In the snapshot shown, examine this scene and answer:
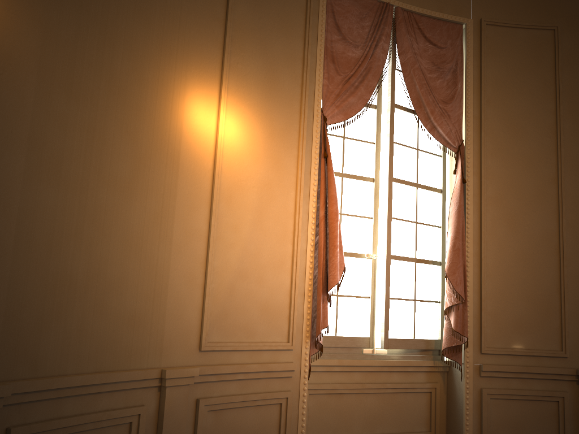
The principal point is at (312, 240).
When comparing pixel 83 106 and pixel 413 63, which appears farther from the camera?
pixel 413 63

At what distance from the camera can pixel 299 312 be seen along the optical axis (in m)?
3.37

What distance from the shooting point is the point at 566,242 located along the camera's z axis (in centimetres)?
407

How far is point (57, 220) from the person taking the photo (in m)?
2.20

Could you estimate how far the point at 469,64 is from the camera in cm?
422

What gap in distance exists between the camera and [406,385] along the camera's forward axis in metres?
3.91

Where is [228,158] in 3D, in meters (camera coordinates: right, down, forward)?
(-0.52, -0.50, 3.09)

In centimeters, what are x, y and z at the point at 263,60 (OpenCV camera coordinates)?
(-33, -120, 335)

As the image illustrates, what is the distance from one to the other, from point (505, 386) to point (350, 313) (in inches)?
52.8

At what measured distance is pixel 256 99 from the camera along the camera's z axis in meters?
3.28

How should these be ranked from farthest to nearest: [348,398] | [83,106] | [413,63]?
[413,63] → [348,398] → [83,106]

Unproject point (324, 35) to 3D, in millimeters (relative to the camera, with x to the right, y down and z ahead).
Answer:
(90, -1517, 3722)

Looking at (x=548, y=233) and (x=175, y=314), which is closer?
(x=175, y=314)

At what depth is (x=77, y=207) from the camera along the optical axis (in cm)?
229

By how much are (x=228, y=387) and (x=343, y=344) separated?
1073 millimetres

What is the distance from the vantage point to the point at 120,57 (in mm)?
2523

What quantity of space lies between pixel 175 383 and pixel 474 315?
238 centimetres

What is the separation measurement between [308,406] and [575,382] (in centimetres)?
210

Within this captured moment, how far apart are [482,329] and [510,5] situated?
2.81 meters

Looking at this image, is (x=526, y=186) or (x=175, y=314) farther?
(x=526, y=186)

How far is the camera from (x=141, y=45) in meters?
2.64

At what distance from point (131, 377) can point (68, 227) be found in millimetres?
784

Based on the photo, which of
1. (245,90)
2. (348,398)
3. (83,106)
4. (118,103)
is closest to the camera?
(83,106)
